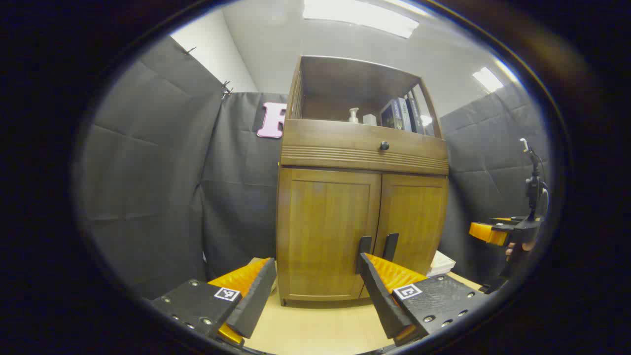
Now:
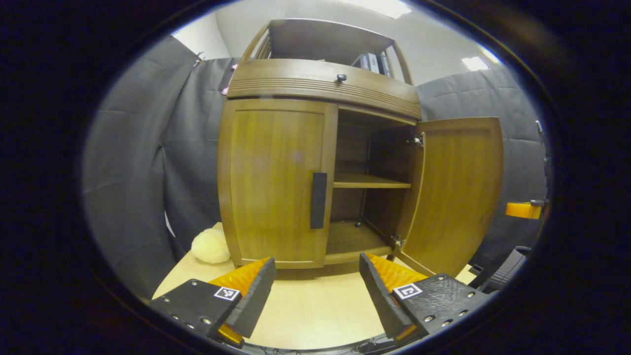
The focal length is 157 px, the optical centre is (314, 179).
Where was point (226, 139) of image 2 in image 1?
[285, 204]
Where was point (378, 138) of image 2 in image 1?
hidden
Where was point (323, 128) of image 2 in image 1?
[368, 196]
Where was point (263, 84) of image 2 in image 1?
[315, 153]
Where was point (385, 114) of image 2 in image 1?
[417, 177]
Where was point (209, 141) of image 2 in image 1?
[250, 187]
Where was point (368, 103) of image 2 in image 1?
[404, 169]
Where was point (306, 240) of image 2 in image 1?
[348, 280]
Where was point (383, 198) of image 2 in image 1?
hidden
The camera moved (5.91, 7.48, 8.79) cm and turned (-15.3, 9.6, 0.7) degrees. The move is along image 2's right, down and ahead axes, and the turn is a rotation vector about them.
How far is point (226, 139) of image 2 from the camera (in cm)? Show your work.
In image 1: (285, 204)
Lens distortion: too large to triangulate
Depth ≈ 31.7 cm
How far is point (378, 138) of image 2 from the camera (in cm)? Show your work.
In image 1: hidden, so can't triangulate
Depth ≈ 63.8 cm
